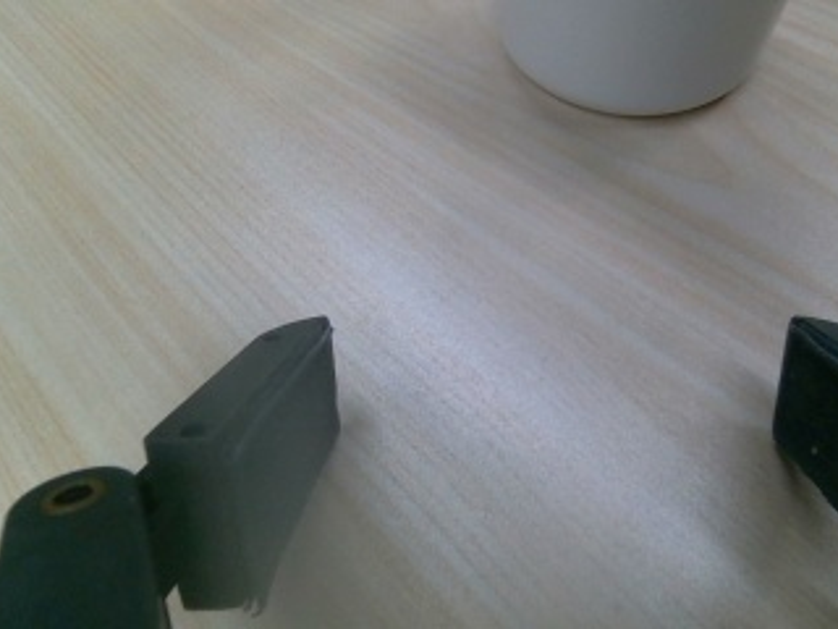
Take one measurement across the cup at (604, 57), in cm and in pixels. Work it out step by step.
Real size: about 5.7 cm
Edges: (514, 57), (755, 57)
Apparent size = 755 - 514 = 241 px
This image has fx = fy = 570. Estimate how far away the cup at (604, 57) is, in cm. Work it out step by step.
Distance from the camera = focal length * real size / apparent size = 570 * 5.7 / 241 = 13.5 cm
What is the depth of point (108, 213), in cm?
12.9
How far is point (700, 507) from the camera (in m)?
0.097
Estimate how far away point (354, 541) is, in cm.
9.5
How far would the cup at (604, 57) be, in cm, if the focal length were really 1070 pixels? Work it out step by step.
Distance from the camera = focal length * real size / apparent size = 1070 * 5.7 / 241 = 25.3 cm
